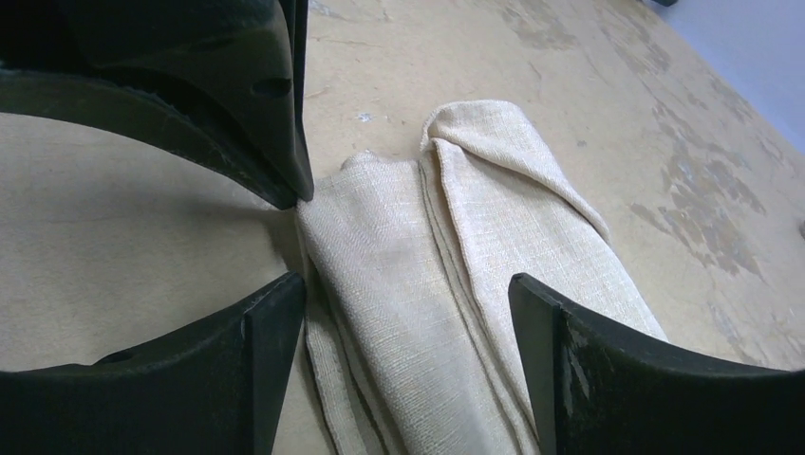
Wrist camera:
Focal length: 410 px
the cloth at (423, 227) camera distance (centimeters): 17.0
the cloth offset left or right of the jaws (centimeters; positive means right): +0.7
